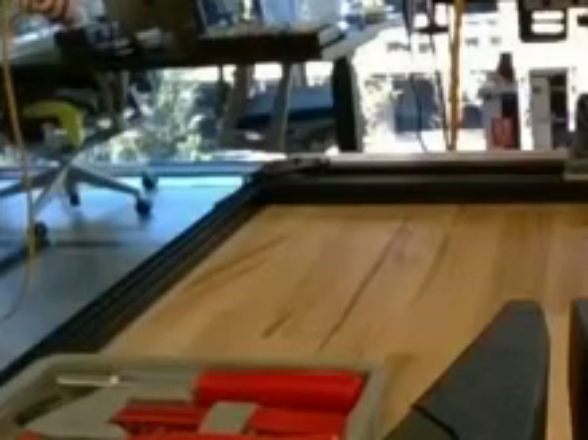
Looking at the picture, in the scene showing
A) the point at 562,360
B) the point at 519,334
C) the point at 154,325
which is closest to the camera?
the point at 519,334

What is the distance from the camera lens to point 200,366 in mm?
511

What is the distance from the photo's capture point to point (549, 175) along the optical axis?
0.80 m

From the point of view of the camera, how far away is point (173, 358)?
0.57 m

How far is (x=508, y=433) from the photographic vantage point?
6.7 cm

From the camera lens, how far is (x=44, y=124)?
3.83 meters

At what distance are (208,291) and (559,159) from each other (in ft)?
1.23

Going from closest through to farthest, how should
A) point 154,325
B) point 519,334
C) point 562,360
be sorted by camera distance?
point 519,334 → point 562,360 → point 154,325

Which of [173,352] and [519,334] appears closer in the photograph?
[519,334]

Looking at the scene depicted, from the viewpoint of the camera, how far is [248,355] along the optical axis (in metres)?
0.56

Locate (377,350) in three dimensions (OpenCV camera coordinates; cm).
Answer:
(5.3, 8.0, 54.0)

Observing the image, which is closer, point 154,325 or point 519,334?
point 519,334

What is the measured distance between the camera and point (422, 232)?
0.74 metres

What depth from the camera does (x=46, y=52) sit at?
2.48 meters

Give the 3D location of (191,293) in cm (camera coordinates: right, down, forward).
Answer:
(-7.2, 5.5, 67.4)

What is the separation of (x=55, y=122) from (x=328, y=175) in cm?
313.3

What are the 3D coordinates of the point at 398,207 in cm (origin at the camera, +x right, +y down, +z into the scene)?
(10.0, -1.1, 81.5)

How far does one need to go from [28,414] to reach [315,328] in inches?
7.05

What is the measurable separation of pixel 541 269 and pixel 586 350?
560 mm

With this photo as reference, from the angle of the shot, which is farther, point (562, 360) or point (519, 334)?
point (562, 360)

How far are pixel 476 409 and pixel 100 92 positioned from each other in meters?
3.88

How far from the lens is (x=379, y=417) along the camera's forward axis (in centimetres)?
46.4

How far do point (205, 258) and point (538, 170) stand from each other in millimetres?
329
